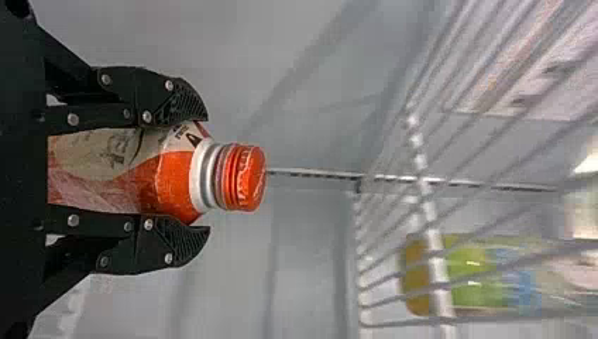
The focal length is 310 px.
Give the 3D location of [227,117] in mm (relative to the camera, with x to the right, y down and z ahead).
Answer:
(-69, -46, 278)

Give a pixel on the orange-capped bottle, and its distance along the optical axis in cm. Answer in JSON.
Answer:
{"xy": [167, 175], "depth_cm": 14.5}

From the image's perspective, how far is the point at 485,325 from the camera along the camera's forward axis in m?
0.34

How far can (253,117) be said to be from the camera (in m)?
0.28

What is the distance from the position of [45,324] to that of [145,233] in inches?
9.76

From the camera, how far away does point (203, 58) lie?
0.22 meters

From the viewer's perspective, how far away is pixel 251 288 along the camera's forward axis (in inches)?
13.33

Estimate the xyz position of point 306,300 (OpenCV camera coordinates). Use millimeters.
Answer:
(3, 147, 340)

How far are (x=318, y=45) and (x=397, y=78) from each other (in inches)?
2.65

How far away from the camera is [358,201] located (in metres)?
0.38

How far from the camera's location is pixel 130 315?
0.31 metres

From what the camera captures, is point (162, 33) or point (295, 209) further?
point (295, 209)

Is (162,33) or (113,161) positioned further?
(162,33)

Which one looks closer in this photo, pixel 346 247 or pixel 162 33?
pixel 162 33

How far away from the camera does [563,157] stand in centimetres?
31.7

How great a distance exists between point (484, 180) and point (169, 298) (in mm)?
385

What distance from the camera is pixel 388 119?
27.6cm

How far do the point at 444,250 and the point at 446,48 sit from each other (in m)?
0.13
